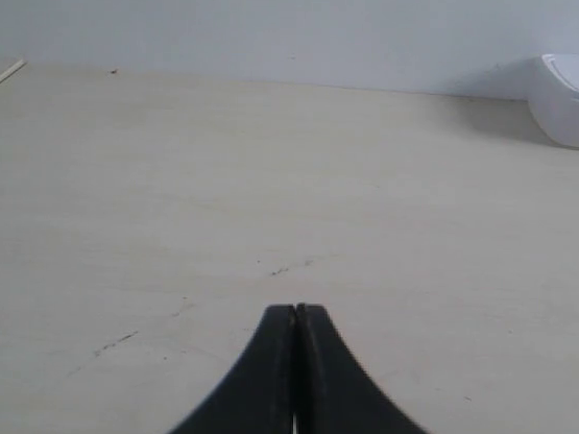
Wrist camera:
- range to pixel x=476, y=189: 19.1 inches.
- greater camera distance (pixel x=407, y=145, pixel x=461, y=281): Pixel x=407, y=145.
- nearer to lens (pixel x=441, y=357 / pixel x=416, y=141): Pixel x=441, y=357.
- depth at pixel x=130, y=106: 23.1 inches.
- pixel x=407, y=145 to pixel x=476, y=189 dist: 3.7 inches.
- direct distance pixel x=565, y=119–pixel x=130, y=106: 18.8 inches.
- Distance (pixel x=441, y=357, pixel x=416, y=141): 11.3 inches.
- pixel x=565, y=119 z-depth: 21.5 inches.
